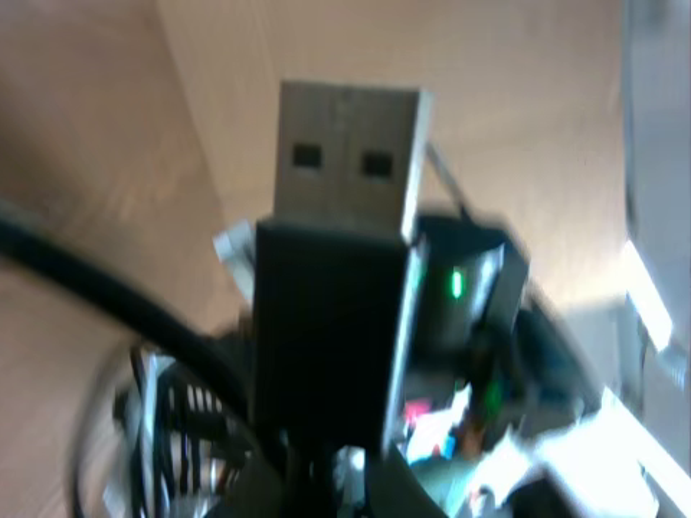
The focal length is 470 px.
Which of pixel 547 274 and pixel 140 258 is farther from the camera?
pixel 547 274

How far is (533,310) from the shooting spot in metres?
0.30

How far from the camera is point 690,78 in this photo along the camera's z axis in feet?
9.05

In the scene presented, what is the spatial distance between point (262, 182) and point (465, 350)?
0.71 meters

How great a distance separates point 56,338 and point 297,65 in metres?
0.63

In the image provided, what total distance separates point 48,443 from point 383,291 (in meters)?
0.41

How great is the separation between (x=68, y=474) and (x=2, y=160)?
0.27m

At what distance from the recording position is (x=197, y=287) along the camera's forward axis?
735 millimetres

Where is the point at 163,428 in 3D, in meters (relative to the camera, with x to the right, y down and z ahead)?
(-0.102, 0.095, 0.257)

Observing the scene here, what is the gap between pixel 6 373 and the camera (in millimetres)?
338

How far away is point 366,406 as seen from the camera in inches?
2.54

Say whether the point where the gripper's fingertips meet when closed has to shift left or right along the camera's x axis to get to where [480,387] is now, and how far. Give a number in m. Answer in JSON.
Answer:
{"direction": "right", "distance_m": 0.087}

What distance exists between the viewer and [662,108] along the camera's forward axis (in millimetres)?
2824

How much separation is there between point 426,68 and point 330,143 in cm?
85.5

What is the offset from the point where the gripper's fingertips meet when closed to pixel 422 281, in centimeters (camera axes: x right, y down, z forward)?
(4.4, -2.2, 15.0)

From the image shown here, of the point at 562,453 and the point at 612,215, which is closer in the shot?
the point at 562,453

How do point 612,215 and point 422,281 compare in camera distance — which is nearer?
point 422,281

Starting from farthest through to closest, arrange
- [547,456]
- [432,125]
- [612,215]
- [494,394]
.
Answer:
[612,215]
[432,125]
[547,456]
[494,394]

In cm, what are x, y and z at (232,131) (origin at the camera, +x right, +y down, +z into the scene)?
(-21.5, -24.2, 88.0)

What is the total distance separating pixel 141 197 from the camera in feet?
2.00

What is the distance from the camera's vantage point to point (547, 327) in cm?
30.0

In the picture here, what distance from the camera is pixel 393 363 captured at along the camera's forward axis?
0.06m

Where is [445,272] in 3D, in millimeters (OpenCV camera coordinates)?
(51, 7, 242)

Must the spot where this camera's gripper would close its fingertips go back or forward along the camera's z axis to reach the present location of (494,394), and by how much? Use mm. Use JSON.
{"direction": "forward", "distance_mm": 186}

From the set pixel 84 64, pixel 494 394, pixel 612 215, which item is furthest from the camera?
pixel 612 215

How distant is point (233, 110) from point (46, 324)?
587 millimetres

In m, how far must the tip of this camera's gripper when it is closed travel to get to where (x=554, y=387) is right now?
0.23
